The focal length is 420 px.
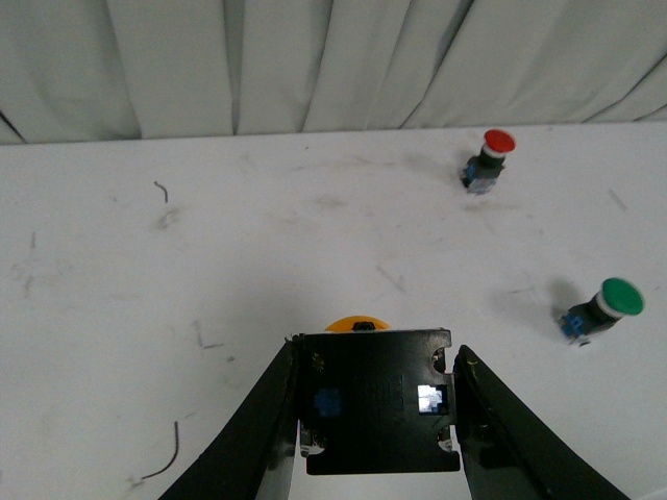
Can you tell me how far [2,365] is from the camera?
1.058 ft

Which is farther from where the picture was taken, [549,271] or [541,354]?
[549,271]

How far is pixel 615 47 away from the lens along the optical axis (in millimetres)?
529

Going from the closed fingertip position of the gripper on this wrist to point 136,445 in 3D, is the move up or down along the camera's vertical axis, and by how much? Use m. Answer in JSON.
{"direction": "down", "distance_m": 0.119}

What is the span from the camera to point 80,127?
455 millimetres

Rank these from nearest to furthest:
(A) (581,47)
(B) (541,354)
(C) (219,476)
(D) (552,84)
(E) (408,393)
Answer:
(C) (219,476), (E) (408,393), (B) (541,354), (A) (581,47), (D) (552,84)

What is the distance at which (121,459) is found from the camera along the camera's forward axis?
0.974 feet

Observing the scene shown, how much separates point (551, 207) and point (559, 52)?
0.194 meters

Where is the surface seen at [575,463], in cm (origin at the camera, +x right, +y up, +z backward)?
(3.8, -3.3, -6.5)

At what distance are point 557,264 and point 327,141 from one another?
12.52 inches

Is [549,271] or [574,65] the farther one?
[574,65]

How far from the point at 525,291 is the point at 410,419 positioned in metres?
0.411

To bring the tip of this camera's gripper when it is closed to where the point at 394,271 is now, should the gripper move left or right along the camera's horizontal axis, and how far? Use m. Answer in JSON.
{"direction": "right", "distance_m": 0.054}

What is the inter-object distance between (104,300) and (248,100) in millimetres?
264

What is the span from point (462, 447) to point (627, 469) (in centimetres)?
37.8

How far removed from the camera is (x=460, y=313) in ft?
1.378

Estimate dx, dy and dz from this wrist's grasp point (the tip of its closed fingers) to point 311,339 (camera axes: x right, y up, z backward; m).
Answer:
(-0.014, 0.003, 0.011)

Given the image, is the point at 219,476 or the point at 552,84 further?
the point at 552,84

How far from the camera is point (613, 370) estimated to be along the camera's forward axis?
40.6 centimetres

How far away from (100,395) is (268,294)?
6.26 inches

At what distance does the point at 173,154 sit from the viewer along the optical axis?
0.485 metres

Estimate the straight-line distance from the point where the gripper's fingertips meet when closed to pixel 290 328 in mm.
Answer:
286

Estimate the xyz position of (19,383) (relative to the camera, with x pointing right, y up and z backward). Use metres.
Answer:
(-0.243, -0.099, -0.316)

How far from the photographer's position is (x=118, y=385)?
12.85 inches

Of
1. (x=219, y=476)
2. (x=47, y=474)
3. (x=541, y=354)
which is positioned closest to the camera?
(x=219, y=476)

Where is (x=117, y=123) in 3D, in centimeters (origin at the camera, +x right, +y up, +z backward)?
(-24.3, 14.8, -46.1)

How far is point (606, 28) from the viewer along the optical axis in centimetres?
50.2
